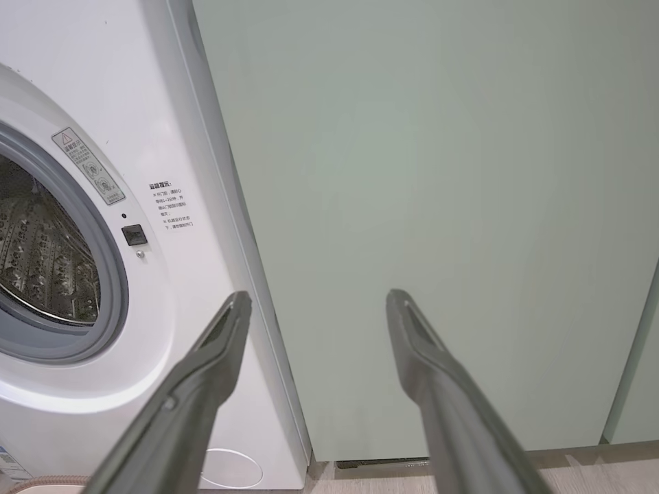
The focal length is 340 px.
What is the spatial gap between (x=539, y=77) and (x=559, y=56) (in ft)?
0.065

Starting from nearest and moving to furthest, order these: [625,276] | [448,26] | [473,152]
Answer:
[448,26] → [473,152] → [625,276]

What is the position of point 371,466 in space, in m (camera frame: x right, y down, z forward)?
(0.077, 0.399, 0.575)

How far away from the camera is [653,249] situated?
35.0 centimetres

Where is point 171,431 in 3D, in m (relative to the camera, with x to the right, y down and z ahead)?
(-0.030, 0.035, 0.060)

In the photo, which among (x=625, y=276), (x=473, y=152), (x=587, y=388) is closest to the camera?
(x=473, y=152)

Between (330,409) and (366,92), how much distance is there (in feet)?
1.295

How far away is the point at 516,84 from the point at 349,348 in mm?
319

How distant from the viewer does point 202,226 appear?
0.341m

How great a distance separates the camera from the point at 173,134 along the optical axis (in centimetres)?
30.7

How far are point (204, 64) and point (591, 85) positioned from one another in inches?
13.15

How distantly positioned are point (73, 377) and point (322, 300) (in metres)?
0.413

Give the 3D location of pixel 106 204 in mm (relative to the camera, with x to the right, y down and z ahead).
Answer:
(-243, -47, 359)

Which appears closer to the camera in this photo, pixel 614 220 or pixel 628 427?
pixel 614 220

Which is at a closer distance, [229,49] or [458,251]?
[229,49]

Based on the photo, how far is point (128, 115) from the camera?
302 mm

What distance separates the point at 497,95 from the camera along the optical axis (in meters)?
0.300

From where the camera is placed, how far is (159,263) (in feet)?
1.244

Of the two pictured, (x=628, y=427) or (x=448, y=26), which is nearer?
(x=448, y=26)

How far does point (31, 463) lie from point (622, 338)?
966 millimetres

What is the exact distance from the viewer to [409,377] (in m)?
0.084

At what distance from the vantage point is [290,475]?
509mm

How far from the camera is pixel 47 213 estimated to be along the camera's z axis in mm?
471
